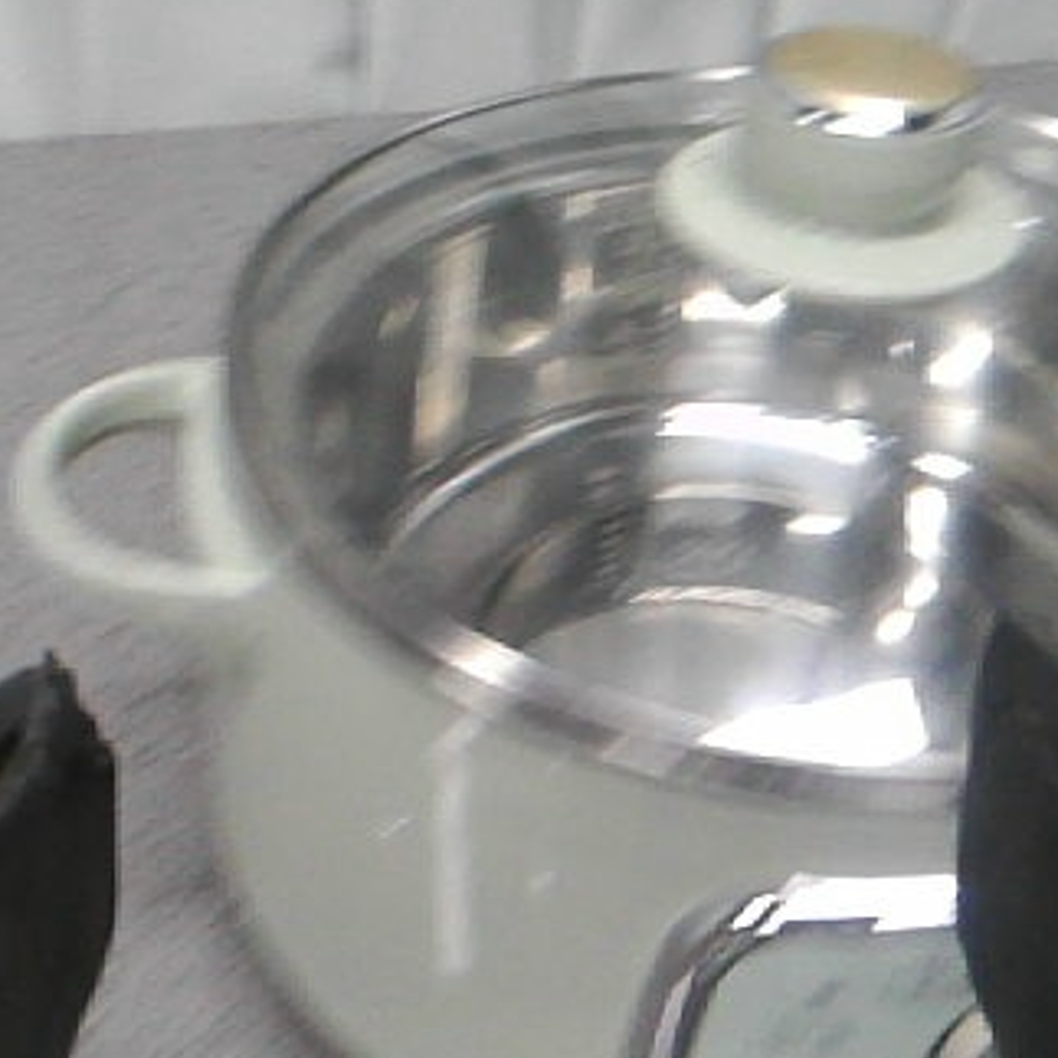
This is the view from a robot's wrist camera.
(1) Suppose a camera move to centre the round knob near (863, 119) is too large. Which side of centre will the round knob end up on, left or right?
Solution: Left.
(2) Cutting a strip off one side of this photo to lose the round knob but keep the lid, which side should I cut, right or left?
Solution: Right.
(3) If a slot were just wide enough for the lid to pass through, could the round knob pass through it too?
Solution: Yes.
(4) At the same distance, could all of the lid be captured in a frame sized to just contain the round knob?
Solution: No.
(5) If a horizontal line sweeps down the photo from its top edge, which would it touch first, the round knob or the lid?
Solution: The round knob.
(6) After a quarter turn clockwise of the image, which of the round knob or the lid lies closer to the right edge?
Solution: The round knob.
